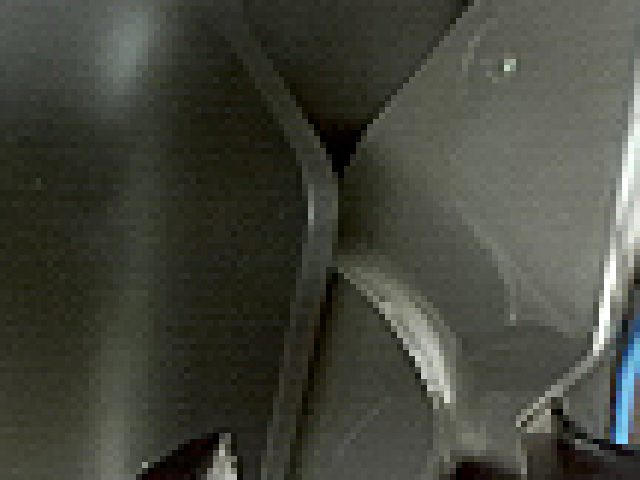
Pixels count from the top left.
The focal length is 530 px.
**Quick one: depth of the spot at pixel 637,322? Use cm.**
11.7 cm

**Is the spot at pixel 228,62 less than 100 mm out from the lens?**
Nope

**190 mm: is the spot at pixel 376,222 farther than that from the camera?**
Nope

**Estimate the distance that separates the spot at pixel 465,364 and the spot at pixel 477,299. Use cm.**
1.6 cm

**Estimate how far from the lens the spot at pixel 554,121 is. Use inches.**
4.6 in

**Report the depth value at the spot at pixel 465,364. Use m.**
0.125 m

